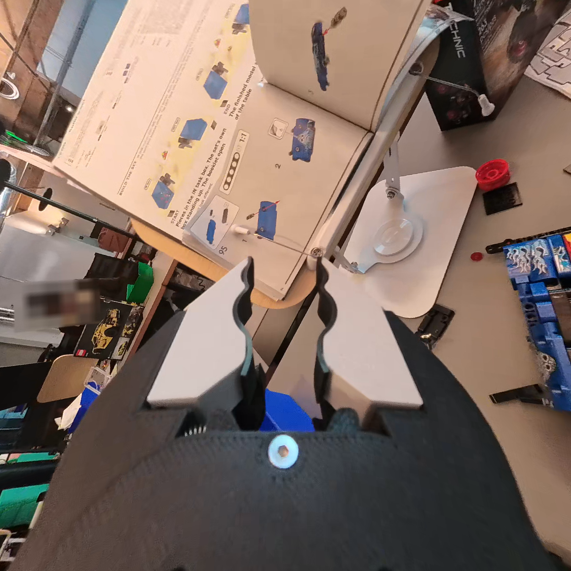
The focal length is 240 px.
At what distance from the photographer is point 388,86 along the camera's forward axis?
192mm

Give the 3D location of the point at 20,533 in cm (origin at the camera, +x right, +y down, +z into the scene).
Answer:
(-200.6, 188.0, 181.2)

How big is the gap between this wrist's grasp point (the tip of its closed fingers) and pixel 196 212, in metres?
0.164

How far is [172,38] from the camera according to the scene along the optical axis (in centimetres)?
28.2

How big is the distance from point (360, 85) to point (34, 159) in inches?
252.08

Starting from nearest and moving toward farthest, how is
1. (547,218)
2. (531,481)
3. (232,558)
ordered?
(232,558), (531,481), (547,218)

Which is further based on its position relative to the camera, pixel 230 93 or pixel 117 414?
pixel 230 93

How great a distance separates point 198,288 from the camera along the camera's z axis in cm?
246.1

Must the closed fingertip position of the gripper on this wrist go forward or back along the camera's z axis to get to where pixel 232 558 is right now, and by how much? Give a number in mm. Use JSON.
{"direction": "back", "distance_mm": 115}

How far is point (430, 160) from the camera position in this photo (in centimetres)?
38.0

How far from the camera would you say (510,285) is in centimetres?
25.8

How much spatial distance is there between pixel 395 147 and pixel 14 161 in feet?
22.223

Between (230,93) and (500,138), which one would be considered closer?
(230,93)

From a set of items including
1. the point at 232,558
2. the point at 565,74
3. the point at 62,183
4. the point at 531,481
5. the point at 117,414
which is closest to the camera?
the point at 232,558

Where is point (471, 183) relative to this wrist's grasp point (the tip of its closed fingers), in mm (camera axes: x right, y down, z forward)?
(248, -121, 168)

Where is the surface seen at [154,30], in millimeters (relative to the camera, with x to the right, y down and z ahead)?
(-162, -317, 298)

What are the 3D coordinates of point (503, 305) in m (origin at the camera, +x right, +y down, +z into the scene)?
(0.233, 0.022, 0.257)

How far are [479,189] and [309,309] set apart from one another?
0.307m

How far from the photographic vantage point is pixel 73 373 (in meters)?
1.537

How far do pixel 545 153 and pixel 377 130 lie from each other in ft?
0.718

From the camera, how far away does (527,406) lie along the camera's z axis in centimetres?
22.0

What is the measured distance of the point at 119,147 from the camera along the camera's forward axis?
29.2 centimetres

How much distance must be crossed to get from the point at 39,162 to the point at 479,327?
6623mm

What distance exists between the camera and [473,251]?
29.4 cm

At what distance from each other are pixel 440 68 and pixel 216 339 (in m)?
0.420

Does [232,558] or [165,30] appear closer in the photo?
[232,558]

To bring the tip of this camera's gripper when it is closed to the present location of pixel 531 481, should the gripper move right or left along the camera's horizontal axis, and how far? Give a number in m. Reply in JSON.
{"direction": "right", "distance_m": 0.210}
